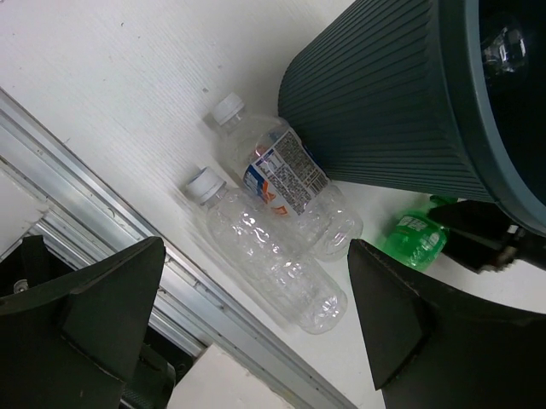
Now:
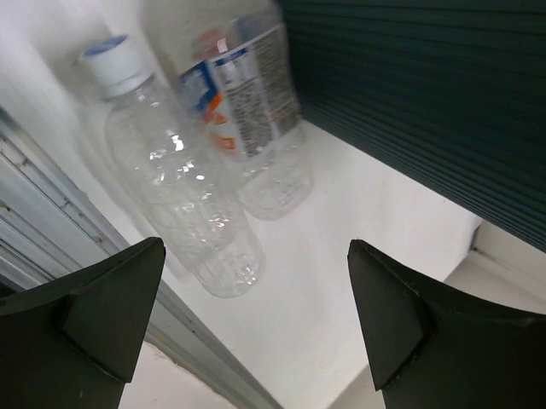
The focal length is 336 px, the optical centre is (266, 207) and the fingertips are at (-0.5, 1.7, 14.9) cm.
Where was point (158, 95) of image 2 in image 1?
[232, 194]
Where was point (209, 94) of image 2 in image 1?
[259, 183]
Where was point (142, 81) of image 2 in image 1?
[219, 187]
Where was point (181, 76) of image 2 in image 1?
[243, 179]
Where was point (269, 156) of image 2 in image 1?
[313, 211]
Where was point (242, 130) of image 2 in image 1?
[287, 198]
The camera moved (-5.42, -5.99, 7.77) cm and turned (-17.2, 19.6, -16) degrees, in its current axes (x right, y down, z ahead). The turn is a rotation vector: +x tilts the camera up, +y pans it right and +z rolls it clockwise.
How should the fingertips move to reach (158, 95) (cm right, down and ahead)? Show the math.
Same point in image 1: (232, 194)
Lens distortion: small
Without the rotation = (232, 194) rotated by (17.2, -19.6, 16) degrees = (122, 53)
Disparity in y = 53 - 95 = -42 px
Pixels from centre = 53 - 207 = -154 px
Depth = (focal length · move down - pixels from centre · move ahead) / disparity = (336 · (-5.99) - (-154) · 7.77) / (-42) = (-2012.64 - (-1196.58)) / (-42) = -816.06 / (-42) = 19.4 cm
Right of the camera = (x - centre x) · depth / focal length = (158 - 266) · 19.4 / 336 = -6.2 cm
Down from the camera = (y - centre y) · depth / focal length = (95 - 207) · 19.4 / 336 = -6.5 cm
Offset = (right, down, depth) - fingertips = (-6.2, -6.5, 19.4) - (-0.5, 1.7, 14.9) = (-5.7, -8.2, 4.5) cm
Would closing now pinch that exact spot? no
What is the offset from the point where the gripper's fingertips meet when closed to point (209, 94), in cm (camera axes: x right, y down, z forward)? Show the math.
Same point in image 1: (259, 183)
Lens distortion: small
Without the rotation = (259, 183) rotated by (17.2, -19.6, 16) degrees = (158, 52)
Disparity in x = 158 - 209 = -51 px
Pixels from centre = 158 - 266 = -108 px
Depth = (focal length · move right - pixels from centre · move ahead) / disparity = (336 · (-5.42) - (-108) · 7.77) / (-51) = (-1821.12 - (-839.16)) / (-51) = -981.96 / (-51) = 19.3 cm
Right of the camera = (x - centre x) · depth / focal length = (209 - 266) · 19.3 / 336 = -3.3 cm
Down from the camera = (y - centre y) · depth / focal length = (94 - 207) · 19.3 / 336 = -6.5 cm
Offset = (right, down, depth) - fingertips = (-3.3, -6.5, 19.3) - (-0.5, 1.7, 14.9) = (-2.8, -8.2, 4.4) cm
Would closing now pinch that exact spot? no
